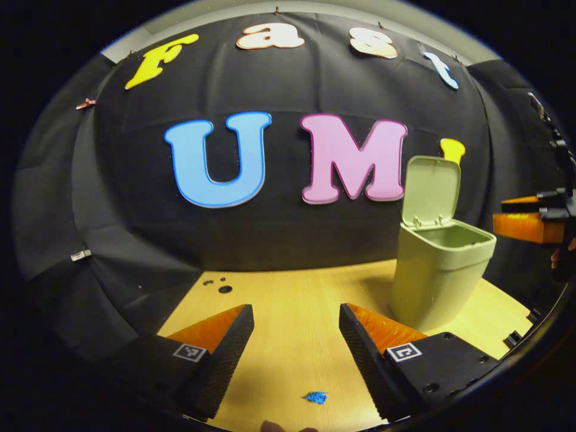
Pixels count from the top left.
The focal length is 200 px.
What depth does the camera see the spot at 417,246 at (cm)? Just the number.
33.2
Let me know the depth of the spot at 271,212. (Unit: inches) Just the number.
22.6
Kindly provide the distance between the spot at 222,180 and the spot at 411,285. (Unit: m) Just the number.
0.565
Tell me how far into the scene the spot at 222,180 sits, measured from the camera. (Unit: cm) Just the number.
50.3
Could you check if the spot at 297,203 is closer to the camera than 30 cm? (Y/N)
N.
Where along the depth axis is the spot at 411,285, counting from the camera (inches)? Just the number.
13.3
